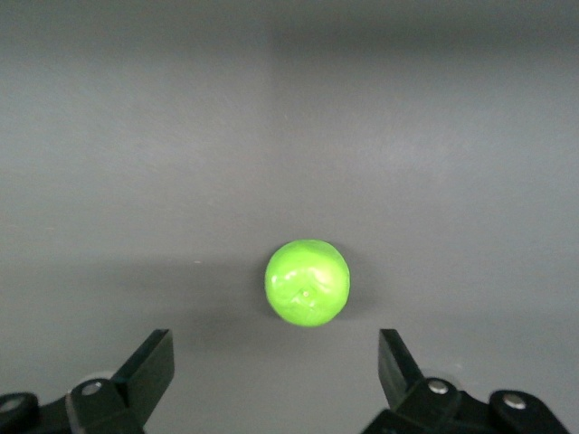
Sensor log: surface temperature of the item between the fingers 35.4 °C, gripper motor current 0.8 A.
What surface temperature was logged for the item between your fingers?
35.4 °C
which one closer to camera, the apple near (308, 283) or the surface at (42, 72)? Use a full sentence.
Comparing the apple near (308, 283) and the surface at (42, 72), the smaller distance from the camera belongs to the apple near (308, 283).
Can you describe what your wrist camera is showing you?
A shiny, bright green, rounded object sits alone on a plain grey surface. The two black fingers of my gripper reach in from the bottom corners, with metal screws visible on them.
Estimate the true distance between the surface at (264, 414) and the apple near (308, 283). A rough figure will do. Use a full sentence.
As the crow flies, the surface at (264, 414) to the apple near (308, 283) is 0.19 m.
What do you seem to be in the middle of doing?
I seem to be lining up my open gripper to pick up the object in front of me.
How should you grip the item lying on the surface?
Gently, from both sides, so it doesn't roll.
